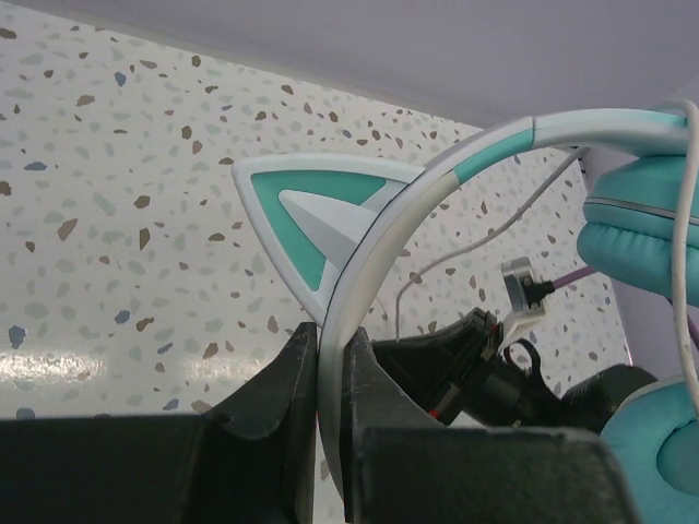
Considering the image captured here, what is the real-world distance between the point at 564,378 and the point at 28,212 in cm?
72.0

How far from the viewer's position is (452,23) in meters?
0.587

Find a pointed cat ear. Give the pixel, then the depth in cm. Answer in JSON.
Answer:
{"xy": [312, 213], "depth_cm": 11.7}

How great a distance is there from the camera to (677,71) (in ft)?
2.268

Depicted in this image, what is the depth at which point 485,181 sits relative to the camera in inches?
28.37

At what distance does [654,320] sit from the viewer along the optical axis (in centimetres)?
72.6

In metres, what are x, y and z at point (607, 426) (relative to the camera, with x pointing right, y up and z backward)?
(0.095, -0.061, -0.160)

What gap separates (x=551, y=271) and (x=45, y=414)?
0.701m

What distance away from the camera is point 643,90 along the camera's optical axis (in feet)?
2.397

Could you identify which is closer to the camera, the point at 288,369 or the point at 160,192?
the point at 288,369

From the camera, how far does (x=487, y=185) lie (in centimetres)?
72.0

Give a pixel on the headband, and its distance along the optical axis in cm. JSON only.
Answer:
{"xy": [362, 255], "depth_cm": 11.5}

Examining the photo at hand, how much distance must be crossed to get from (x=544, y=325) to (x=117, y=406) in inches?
22.94

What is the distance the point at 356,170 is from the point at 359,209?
0.41 inches

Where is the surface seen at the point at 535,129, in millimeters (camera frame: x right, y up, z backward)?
(46, 35, -109)

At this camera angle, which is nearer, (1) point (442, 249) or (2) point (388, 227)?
(2) point (388, 227)

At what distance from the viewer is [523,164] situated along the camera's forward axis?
777 mm

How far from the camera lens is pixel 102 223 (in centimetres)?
46.1

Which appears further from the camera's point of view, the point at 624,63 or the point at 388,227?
the point at 624,63
